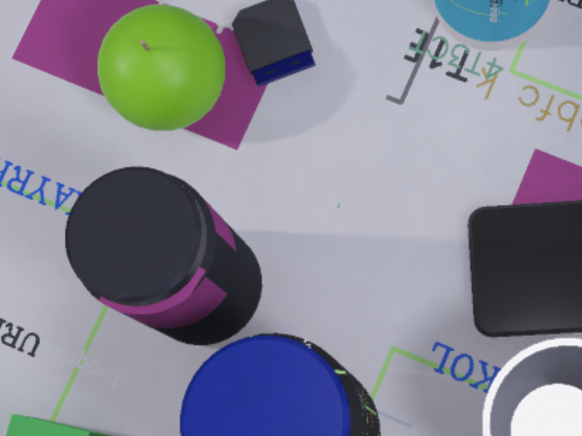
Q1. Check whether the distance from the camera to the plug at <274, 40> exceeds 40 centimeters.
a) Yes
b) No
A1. a

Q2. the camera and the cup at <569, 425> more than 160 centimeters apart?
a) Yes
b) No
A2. b

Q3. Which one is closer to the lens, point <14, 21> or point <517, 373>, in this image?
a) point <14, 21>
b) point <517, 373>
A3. b

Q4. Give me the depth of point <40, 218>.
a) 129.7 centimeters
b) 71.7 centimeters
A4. b

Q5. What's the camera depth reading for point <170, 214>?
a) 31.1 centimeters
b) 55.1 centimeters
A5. b

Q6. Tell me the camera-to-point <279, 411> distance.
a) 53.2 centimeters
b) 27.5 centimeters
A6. a

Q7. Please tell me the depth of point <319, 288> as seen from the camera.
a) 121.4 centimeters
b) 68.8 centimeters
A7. b

